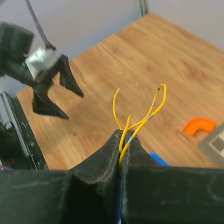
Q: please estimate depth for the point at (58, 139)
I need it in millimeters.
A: 661 millimeters.
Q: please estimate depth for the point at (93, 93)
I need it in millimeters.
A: 730 millimeters.
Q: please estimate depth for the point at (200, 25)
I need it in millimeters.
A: 705 millimeters.
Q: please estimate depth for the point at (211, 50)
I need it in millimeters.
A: 691 millimeters.
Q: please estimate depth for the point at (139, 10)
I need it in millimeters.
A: 943 millimeters.
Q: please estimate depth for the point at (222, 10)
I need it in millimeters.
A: 589 millimeters.
